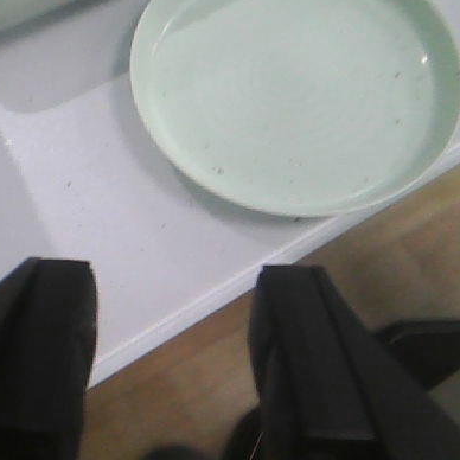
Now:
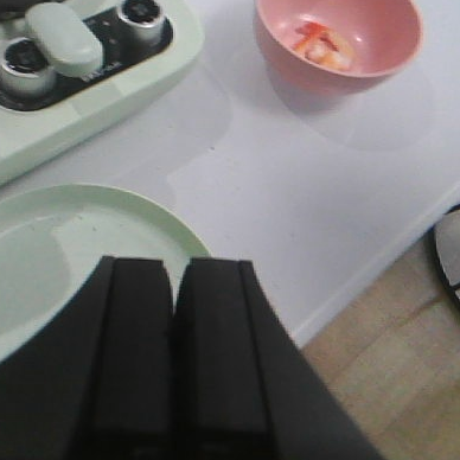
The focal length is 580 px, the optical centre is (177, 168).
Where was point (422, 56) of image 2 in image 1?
out of view
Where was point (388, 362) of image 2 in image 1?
out of view
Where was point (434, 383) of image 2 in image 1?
out of view
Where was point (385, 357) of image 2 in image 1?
out of view
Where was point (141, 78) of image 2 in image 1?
out of view
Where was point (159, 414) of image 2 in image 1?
on the gripper
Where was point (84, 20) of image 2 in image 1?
out of view
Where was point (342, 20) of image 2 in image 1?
out of view
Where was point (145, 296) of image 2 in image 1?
on the gripper
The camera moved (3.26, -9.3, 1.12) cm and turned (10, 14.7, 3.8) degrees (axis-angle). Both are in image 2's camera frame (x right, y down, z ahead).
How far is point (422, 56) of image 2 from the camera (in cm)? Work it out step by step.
Match in image 1: out of view, so can't triangulate
Depth: about 52.9 cm
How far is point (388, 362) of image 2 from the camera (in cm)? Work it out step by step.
Match in image 1: out of view, so can't triangulate
Depth: about 122.4 cm
